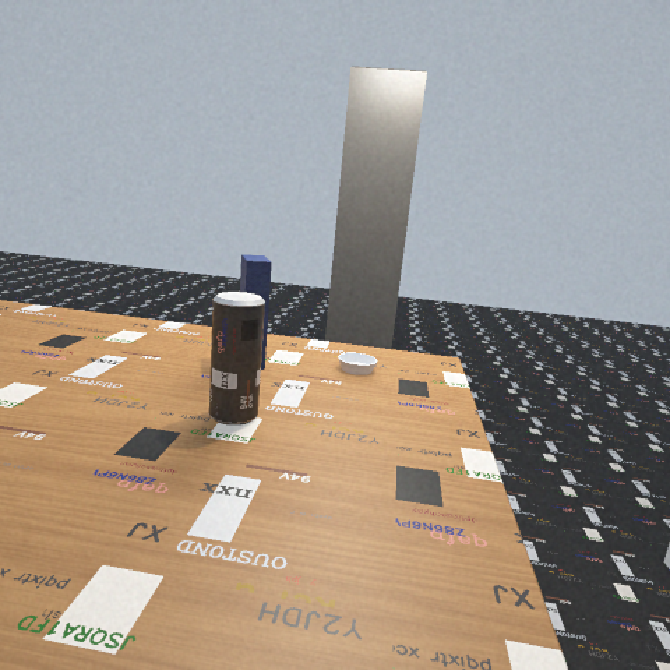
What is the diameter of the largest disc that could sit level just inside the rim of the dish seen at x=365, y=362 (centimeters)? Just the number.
5.4
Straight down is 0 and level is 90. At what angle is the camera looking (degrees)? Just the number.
75
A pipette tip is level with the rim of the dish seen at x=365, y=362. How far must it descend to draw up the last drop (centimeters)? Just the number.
1.3
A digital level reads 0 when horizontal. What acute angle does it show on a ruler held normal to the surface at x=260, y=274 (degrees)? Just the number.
0
